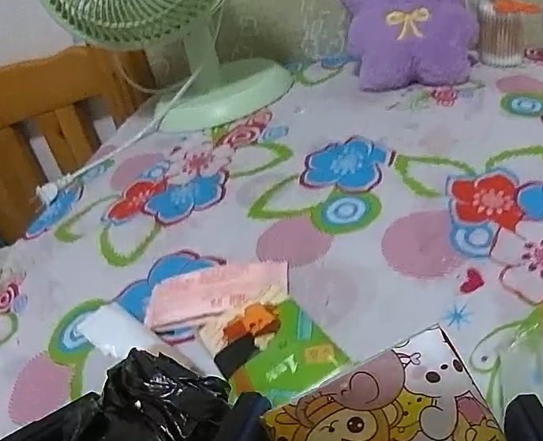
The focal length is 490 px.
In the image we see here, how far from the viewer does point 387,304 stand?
0.856ft

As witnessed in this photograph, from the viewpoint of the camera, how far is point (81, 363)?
29.1cm

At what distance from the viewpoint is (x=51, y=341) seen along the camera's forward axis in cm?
31.6

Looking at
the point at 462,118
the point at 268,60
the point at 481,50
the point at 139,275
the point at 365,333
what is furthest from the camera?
the point at 268,60

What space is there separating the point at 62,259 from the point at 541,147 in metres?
0.410

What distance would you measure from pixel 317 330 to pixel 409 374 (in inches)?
4.85

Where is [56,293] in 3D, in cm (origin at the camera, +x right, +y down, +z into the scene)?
(-17.4, 5.2, 35.8)

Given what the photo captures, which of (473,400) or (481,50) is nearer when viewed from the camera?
(473,400)

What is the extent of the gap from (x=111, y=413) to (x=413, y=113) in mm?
397

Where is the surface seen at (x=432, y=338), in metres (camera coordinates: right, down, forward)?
(0.038, 0.028, 0.111)

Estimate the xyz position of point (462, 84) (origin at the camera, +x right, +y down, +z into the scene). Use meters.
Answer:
(0.195, -0.149, 0.475)

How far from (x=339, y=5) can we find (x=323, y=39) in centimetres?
5.3

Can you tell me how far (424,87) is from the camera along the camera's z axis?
0.484 meters

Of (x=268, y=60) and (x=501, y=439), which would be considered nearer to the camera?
(x=501, y=439)

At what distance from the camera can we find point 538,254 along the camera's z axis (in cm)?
25.6

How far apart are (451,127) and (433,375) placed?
34.6 cm

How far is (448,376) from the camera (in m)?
0.103

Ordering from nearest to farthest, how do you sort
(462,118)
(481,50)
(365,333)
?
(365,333) → (462,118) → (481,50)

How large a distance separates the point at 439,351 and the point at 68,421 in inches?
4.08

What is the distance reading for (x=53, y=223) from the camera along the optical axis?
455mm

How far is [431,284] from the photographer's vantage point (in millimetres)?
264

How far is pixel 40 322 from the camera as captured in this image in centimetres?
33.6

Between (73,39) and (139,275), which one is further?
(73,39)
